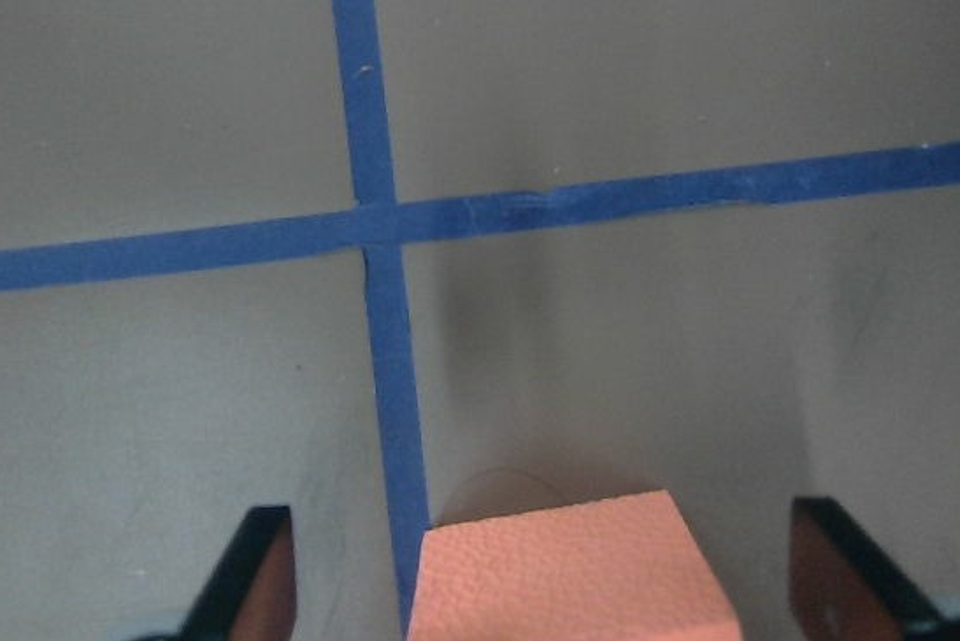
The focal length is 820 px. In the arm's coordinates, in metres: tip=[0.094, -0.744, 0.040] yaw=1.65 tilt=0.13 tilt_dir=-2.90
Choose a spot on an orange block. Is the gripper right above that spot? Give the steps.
Orange block: at (609, 571)
Going straight down, the gripper lands at: (530, 469)
Gap right in the image ≈ 0.014 m
Gap up in the image ≈ -0.010 m
Image right, in the arm's axes = (cos(yaw), sin(yaw)) = (cos(1.65), sin(1.65)) = (-0.079, 0.997)
Image up, in the arm's axes = (-sin(yaw), cos(yaw)) = (-0.997, -0.079)
Move = gap right × image right + gap up × image up = 0.014 × (-0.079, 0.997) + (-0.010) × (-0.997, -0.079) = (0.009, 0.015) m
New position = tip + move = (0.094, -0.744) + (0.009, 0.015) = (0.103, -0.729) m
Distance to move = √(0.009² + 0.015²) = 0.017 m
Lined up (within 0.02 m)? 0.017 < 0.02, so yes
